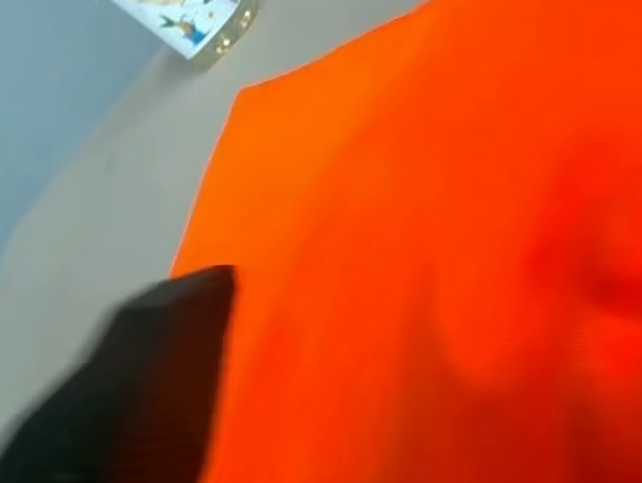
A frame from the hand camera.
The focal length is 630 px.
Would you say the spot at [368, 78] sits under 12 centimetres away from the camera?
no
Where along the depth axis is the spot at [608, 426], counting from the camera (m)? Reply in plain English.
From the viewpoint of this photo, the spot at [608, 426] is 0.079 metres away.
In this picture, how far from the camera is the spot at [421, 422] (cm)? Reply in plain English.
From where the picture was taken, the spot at [421, 422] is about 9.8 centimetres away.
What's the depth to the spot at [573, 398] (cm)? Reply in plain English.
The z-distance from the camera to the spot at [573, 398] is 8.3 centimetres.
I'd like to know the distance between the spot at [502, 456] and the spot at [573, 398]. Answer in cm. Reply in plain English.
As the crow flies, the spot at [502, 456] to the spot at [573, 398] is 1.3 centimetres.
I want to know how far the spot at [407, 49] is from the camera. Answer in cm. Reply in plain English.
The spot at [407, 49] appears at a camera distance of 16.8 centimetres.
